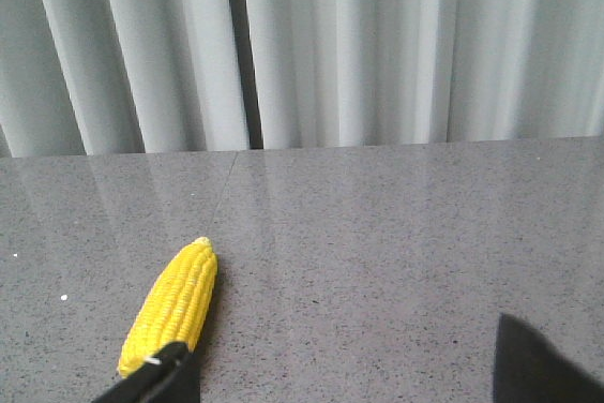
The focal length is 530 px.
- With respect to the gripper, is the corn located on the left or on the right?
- Left
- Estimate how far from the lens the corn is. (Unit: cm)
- Around 39.0cm
